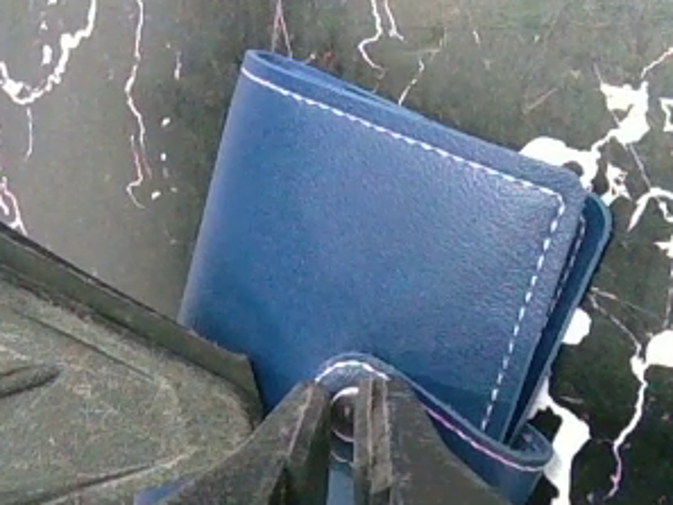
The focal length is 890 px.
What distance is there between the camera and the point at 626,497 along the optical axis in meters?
0.15

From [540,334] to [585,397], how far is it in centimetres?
2.0

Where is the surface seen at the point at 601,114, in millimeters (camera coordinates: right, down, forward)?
(43, -23, 145)

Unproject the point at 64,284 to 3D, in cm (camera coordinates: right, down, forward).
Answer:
(-4.6, 0.6, 15.5)

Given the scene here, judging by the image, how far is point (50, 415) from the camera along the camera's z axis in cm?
14.8

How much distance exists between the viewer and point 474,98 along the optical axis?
158 mm

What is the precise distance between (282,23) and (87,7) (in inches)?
2.28

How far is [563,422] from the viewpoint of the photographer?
153 millimetres

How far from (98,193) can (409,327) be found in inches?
3.93

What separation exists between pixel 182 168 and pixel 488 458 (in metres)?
0.10

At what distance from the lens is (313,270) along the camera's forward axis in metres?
0.16

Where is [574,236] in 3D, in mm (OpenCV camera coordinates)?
(36, -2, 134)

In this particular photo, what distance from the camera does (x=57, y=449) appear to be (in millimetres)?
148

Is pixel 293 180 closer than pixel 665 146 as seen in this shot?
No

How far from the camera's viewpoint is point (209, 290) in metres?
0.18

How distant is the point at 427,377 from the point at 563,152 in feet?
0.14

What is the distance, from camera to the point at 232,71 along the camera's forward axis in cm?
18.9

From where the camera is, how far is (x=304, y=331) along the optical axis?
0.16 meters
